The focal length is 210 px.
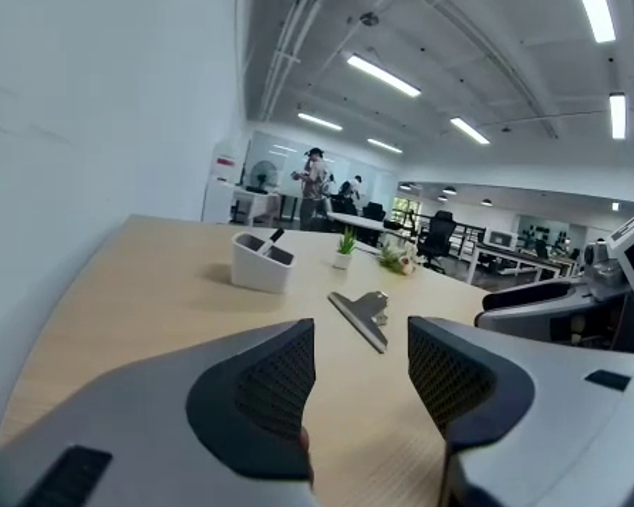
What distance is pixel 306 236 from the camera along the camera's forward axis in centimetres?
99.9

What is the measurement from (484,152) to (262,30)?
5359 mm

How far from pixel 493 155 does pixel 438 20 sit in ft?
11.640

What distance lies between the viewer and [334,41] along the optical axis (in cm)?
258.4

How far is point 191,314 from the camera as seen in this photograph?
0.315 metres

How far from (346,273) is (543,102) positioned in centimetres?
468.0

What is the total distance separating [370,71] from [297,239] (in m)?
2.915

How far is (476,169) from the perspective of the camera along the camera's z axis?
3966 mm

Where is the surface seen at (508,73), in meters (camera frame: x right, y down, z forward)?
(2.661, -2.534, 1.611)

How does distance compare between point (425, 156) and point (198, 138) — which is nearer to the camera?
point (198, 138)

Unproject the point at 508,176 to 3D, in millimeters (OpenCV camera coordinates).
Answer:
(4304, -1619, 3458)

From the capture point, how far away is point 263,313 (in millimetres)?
366

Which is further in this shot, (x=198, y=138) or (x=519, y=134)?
(x=519, y=134)

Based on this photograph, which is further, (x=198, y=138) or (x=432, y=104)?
(x=432, y=104)

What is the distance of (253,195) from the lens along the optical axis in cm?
312.1

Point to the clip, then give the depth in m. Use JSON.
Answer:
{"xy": [364, 317], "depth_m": 0.375}

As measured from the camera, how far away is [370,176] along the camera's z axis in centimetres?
516.9

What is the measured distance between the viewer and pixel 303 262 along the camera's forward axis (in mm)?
653
